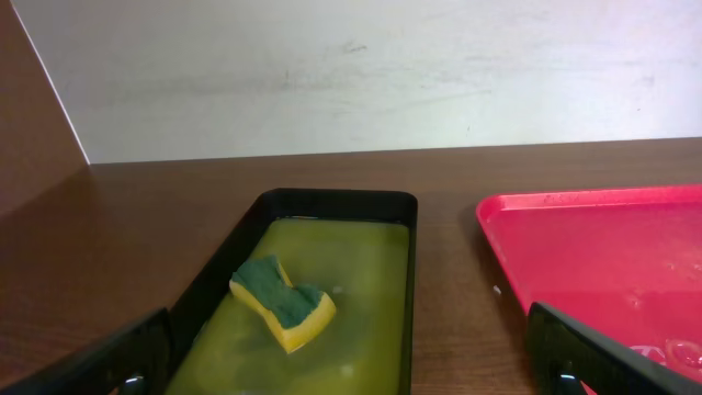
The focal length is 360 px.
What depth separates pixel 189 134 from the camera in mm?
633

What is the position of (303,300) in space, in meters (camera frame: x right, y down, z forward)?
(-0.040, 0.083, 0.291)

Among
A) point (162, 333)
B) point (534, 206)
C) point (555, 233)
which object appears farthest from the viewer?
point (534, 206)

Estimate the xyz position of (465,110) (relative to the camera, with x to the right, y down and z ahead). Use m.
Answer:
(0.186, -0.145, 0.585)

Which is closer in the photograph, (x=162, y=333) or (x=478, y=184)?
(x=162, y=333)

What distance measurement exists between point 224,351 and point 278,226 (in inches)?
6.90

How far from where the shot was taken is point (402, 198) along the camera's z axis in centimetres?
40.9

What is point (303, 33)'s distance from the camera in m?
0.54

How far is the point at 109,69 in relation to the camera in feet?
1.92

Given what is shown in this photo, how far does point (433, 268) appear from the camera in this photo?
1.174 ft

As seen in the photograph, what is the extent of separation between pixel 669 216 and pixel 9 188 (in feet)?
2.93

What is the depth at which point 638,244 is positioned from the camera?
36.4cm

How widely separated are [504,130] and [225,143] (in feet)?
1.59

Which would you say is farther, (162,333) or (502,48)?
(502,48)

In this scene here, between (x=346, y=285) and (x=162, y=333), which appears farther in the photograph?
(x=346, y=285)

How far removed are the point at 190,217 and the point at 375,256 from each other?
0.27 metres

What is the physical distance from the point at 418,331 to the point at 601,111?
20.24 inches

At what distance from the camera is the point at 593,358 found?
0.226ft

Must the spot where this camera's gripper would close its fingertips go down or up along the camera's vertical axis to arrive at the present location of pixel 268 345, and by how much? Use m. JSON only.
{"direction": "down", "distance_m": 0.086}

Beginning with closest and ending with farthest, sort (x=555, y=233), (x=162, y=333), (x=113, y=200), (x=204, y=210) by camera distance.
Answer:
1. (x=162, y=333)
2. (x=555, y=233)
3. (x=204, y=210)
4. (x=113, y=200)

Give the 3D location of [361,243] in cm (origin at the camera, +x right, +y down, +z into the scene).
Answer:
(1.0, 5.0, 39.6)

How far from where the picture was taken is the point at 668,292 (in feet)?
1.01

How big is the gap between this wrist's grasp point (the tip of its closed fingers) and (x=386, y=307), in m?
0.23

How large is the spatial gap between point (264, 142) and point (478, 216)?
1.298 ft

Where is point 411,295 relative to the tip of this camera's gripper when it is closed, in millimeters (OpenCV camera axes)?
(51, 49, 205)

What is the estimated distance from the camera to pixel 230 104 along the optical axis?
60.3 cm

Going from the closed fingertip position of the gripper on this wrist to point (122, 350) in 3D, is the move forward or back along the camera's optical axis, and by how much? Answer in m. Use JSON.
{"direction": "back", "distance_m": 0.021}
